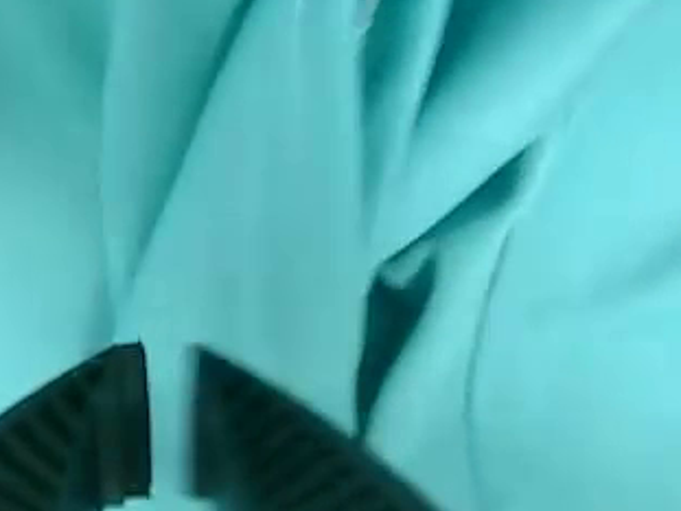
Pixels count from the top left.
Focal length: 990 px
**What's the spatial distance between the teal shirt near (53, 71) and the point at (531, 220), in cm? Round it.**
~8 cm

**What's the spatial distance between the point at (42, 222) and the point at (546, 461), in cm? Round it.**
~10 cm

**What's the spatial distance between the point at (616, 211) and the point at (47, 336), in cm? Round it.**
~10 cm

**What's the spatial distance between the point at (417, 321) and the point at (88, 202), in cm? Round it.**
~6 cm

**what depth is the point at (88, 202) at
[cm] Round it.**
~17 cm

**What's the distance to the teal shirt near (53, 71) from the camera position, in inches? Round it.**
~6 in

